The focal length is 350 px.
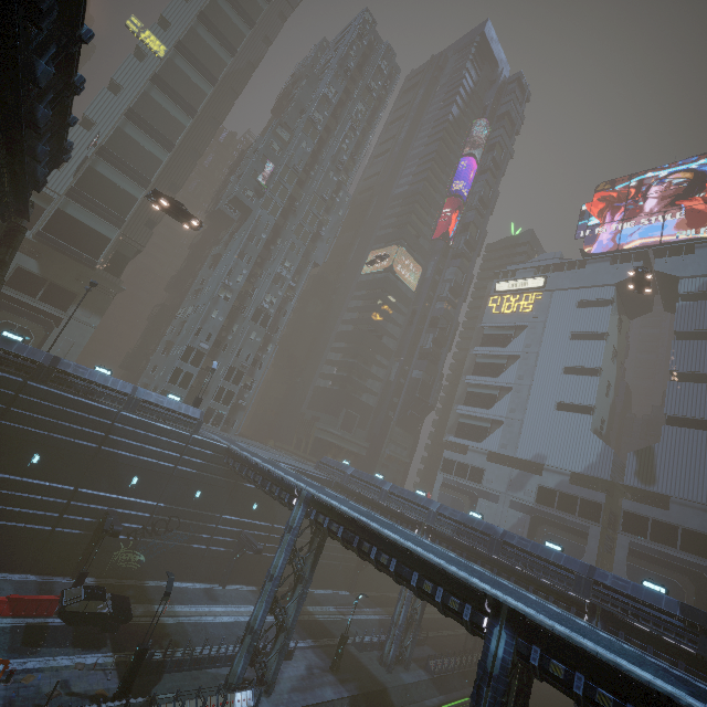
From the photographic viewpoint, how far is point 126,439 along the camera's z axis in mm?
28016

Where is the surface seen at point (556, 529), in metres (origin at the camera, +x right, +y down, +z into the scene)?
(26.88, 23.36, 46.88)

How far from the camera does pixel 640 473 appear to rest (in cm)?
4375

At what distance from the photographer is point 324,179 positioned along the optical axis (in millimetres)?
57031

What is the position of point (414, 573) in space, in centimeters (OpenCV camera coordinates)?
(283, 1018, 1633)

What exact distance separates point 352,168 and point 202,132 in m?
25.1

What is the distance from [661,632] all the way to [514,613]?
1531cm

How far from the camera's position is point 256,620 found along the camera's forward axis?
21891 millimetres

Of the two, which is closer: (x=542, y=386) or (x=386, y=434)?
(x=542, y=386)

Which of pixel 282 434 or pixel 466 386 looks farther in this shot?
pixel 466 386

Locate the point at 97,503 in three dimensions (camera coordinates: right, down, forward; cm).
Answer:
(-1934, 1132, 2673)

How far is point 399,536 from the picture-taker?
18438 mm

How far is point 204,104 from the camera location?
154 ft

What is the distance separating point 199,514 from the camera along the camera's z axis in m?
31.8

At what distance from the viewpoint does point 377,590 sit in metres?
48.0

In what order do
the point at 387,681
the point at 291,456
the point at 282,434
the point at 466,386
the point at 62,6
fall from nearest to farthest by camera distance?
1. the point at 62,6
2. the point at 387,681
3. the point at 291,456
4. the point at 282,434
5. the point at 466,386

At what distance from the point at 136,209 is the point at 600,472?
68846mm

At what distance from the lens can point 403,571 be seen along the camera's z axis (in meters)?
16.8

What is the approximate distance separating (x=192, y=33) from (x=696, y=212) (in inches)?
2960

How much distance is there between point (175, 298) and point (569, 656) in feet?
211

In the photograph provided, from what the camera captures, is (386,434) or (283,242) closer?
(283,242)

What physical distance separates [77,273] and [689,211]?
85.2 meters

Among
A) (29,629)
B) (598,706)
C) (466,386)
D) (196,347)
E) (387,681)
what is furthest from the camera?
(466,386)
